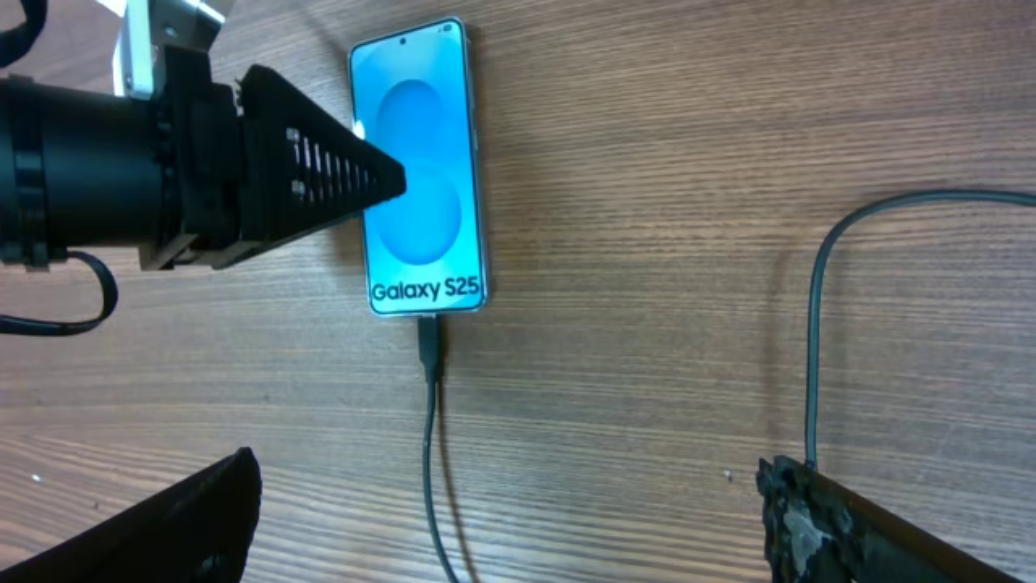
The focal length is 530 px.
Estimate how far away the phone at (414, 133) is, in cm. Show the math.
Real size: about 14.4 cm
Edges: (406, 31), (430, 311)
Size in the image = sqrt((430 - 406)^2 + (311 - 31)^2) = 281 px
Distance from the camera = focal length * real size / size in the image = 530 * 14.4 / 281 = 27.2 cm
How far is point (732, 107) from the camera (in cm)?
22.9
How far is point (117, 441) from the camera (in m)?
0.370
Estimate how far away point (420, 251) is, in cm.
27.3
